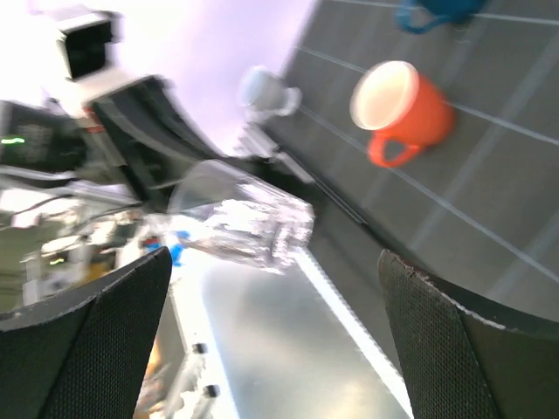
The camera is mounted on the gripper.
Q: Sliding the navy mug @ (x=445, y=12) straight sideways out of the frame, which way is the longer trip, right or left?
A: left
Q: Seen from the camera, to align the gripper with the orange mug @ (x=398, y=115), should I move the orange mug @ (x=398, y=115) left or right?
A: left
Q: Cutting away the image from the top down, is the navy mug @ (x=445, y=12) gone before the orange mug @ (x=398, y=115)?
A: yes
